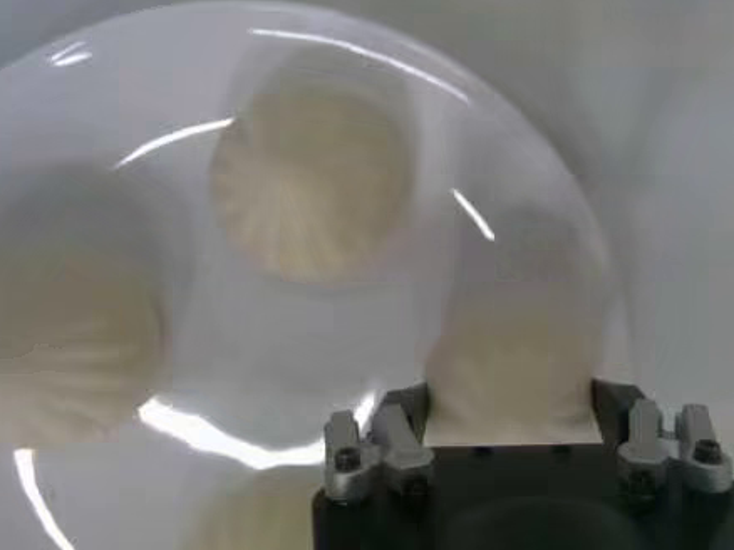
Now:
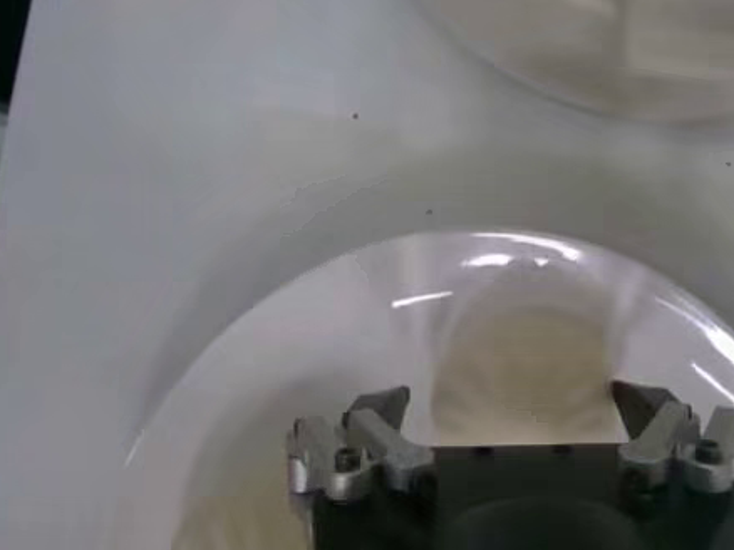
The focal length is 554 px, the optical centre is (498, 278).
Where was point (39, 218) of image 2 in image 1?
out of view
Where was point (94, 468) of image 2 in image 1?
out of view
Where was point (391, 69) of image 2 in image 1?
out of view
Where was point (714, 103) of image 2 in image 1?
out of view
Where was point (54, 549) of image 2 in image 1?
out of view
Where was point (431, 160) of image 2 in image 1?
out of view
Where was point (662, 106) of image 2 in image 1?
out of view
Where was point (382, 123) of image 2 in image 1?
out of view
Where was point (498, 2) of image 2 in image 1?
out of view
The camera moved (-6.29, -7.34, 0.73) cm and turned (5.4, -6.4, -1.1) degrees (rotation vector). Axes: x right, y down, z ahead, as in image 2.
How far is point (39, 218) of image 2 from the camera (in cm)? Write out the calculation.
Same point in image 1: out of view, so can't triangulate
Estimated depth: about 25.6 cm
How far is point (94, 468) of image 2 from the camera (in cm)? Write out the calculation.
Same point in image 1: out of view, so can't triangulate
Estimated depth: about 24.6 cm
